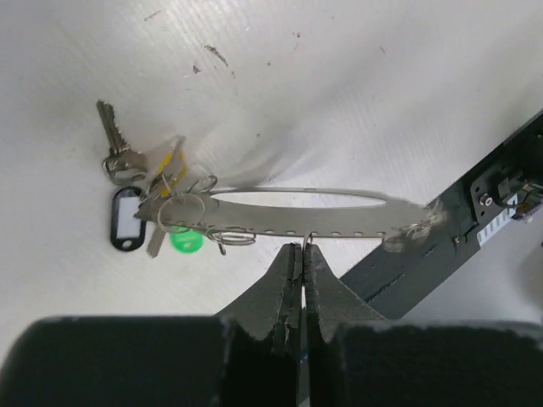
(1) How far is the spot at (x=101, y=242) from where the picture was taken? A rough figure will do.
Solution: 10 inches
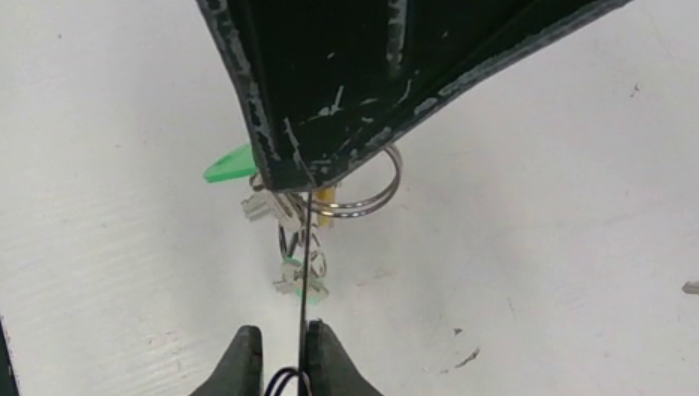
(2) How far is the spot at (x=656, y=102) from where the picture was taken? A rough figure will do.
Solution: 17 inches
